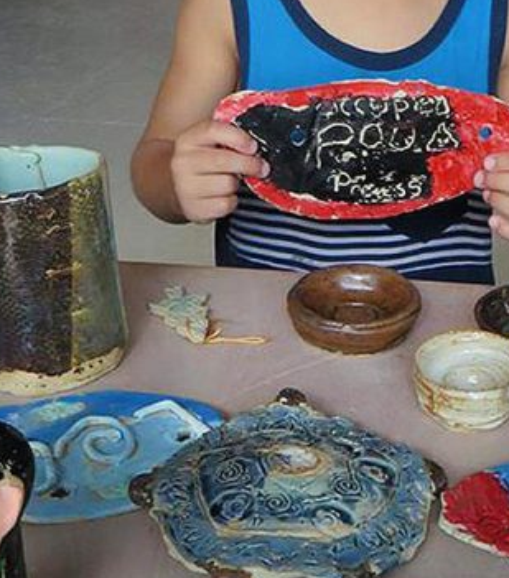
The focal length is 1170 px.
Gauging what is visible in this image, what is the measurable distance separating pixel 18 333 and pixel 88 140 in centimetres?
253

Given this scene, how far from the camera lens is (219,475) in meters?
0.75

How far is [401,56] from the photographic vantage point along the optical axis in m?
1.28

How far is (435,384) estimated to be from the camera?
82cm

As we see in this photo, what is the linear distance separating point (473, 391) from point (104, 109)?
115 inches

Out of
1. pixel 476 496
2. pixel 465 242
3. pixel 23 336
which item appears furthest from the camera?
pixel 465 242

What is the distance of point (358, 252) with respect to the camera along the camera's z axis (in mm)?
1295

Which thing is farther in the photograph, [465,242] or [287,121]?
[465,242]

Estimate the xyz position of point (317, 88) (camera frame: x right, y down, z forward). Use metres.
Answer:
(0.06, -0.18, 1.02)

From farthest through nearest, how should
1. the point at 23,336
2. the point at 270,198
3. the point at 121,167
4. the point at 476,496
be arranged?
the point at 121,167 → the point at 270,198 → the point at 23,336 → the point at 476,496

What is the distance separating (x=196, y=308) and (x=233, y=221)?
386mm

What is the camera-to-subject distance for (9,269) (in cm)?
85

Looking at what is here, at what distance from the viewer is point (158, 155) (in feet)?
4.06

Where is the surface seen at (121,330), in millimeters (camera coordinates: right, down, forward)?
(-105, 32, 926)

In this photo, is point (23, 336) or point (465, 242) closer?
point (23, 336)

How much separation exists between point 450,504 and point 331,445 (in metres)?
0.09

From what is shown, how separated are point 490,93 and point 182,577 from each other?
80 centimetres

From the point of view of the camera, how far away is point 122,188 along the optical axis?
302 cm

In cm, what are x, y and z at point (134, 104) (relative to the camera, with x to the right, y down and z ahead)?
(-38, -58, 365)

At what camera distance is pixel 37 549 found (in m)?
0.72

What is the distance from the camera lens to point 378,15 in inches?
51.2

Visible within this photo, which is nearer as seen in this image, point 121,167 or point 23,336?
point 23,336

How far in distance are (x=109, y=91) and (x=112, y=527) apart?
10.4 ft
